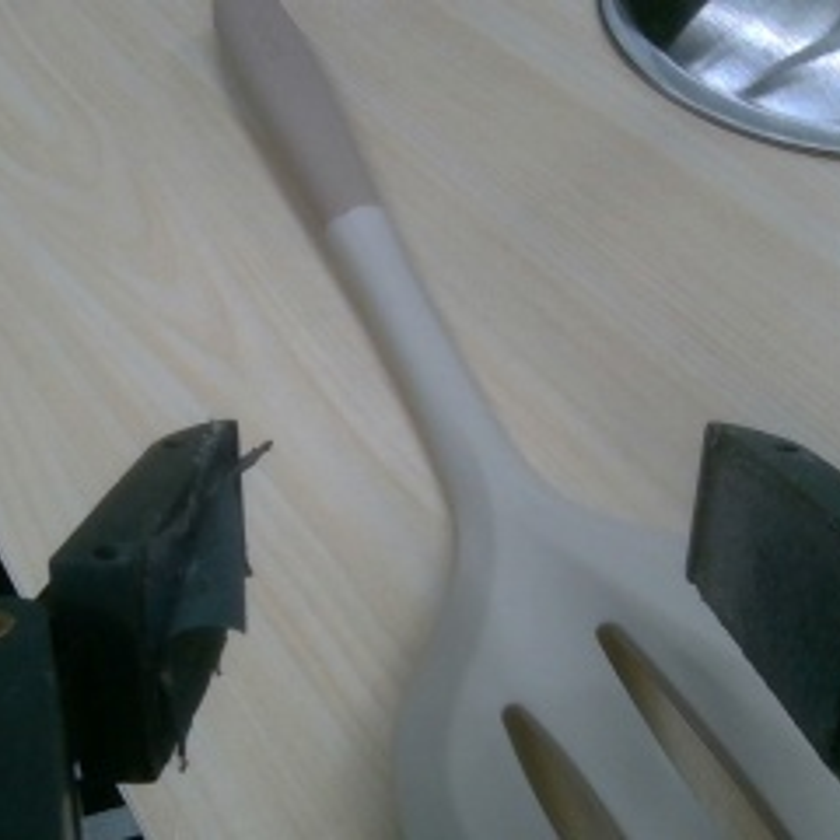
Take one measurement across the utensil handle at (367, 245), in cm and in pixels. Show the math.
Physical size ≈ 1.6 cm
Edges: (337, 261), (393, 233)
Size in pixels = √((393 - 337)² + (261 - 233)²) = 63 px
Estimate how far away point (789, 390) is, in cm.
16.6
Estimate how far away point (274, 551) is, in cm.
15.2
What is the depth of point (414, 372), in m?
0.17
